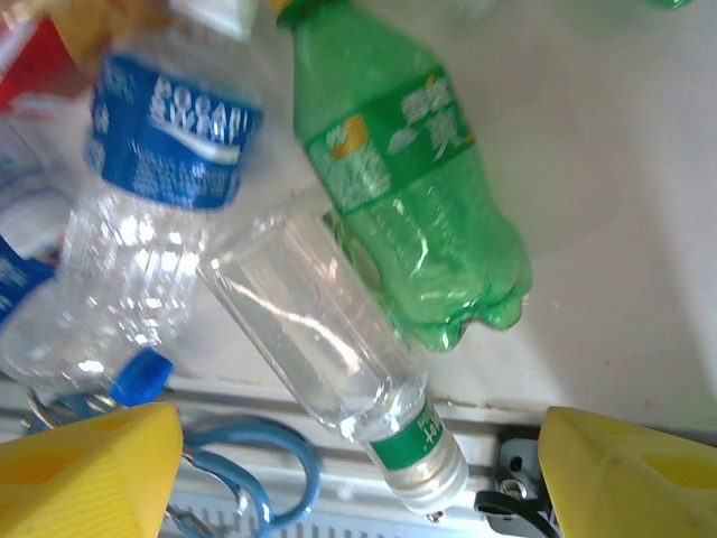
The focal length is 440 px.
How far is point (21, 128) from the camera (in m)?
0.207
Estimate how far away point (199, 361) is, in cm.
26.0
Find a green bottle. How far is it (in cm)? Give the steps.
Location: (415, 191)
Edges: (329, 194), (471, 130)
Size in the image = √((471 - 329)² + (194 - 130)²) = 156 px
Real size ≈ 5.7 cm
Depth = focal length × real size / size in the image = 440 × 5.7 / 156 = 16.1 cm
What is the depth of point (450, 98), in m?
0.157
